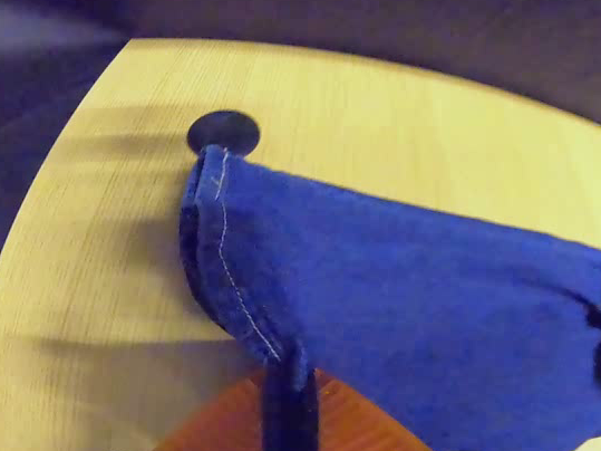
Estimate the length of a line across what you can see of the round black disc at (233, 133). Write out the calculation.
Physical size: about 5.7 cm
Opposite edges: (187, 133), (259, 133)
Apparent size = 259 - 187 = 72 px
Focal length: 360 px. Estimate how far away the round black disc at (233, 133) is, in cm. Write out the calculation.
Distance = focal length * physical size / apparent size = 360 * 5.7 / 72 = 28.5 cm
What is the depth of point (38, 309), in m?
0.195
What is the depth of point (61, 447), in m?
0.150
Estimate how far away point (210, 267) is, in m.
0.204
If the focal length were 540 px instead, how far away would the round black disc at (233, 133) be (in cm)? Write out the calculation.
Distance = focal length * physical size / apparent size = 540 * 5.7 / 72 = 42.8 cm
